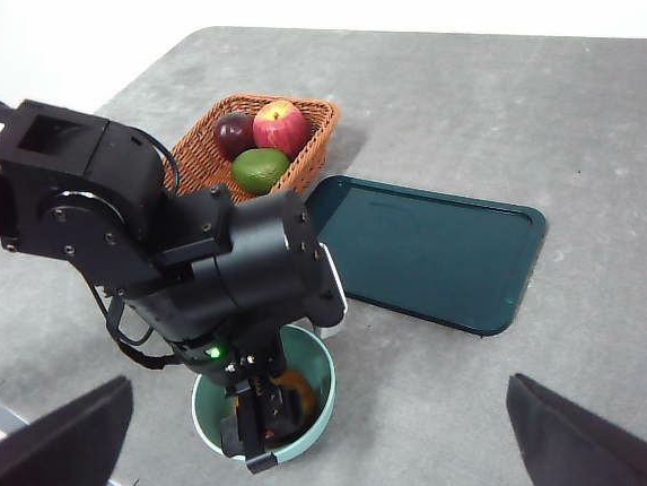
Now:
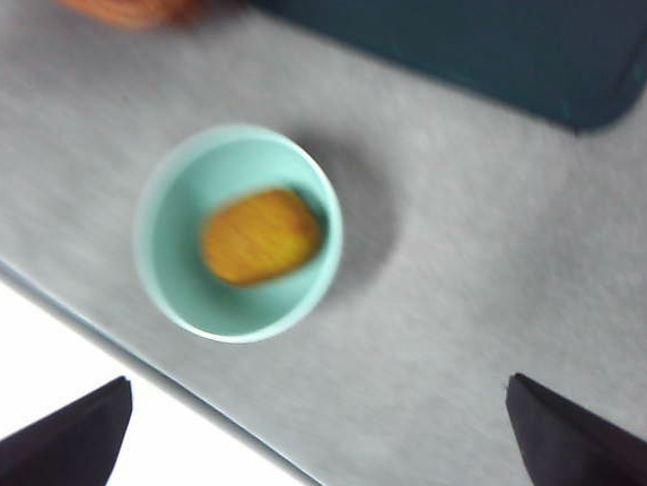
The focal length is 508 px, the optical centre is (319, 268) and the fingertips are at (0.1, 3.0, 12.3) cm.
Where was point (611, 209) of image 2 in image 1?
[511, 377]
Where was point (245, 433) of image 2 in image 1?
out of view
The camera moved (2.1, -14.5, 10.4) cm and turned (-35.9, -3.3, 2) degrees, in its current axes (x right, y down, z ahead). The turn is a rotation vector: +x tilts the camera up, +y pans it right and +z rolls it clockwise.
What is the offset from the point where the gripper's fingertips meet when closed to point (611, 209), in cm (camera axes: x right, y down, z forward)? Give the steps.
Match in image 1: (511, 377)
Lens distortion: small
With the camera's turn undone = (511, 377) rotated by (35.9, 3.3, -2) degrees = (560, 34)
Shift in y = 34 - 209 = -175 px
Pixels from centre = 34 - 268 = -234 px
Depth = (focal length * move down - pixels from centre * move ahead) / shift = (508 * (-14.5) - (-234) * 10.4) / (-175) = (-7366 - (-2433.6)) / (-175) = -4932.4 / (-175) = 28.2 cm
Right of the camera = (x - centre x) * depth / focal length = (611 - 319) * 28.2 / 508 = 16.2 cm
Down from the camera = (y - centre y) * depth / focal length = (209 - 268) * 28.2 / 508 = -3.3 cm
Offset = (right, down, depth) - fingertips = (16.2, -3.3, 28.2) - (0.1, 3.0, 12.3) = (16.1, -6.3, 15.9) cm
Between the fingers? no
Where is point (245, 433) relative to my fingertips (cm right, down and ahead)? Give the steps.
Match in image 1: out of view, so can't triangulate
Depth: about 33.0 cm
Right of the camera = (x - centre x) * depth / focal length = (245 - 319) * 33.0 / 508 = -4.8 cm
Down from the camera = (y - centre y) * depth / focal length = (433 - 268) * 33.0 / 508 = 10.7 cm
Offset = (right, down, depth) - fingertips = (-4.8, 10.7, 33.0) - (0.1, 3.0, 12.3) = (-4.9, 7.7, 20.7) cm
Between the fingers? no
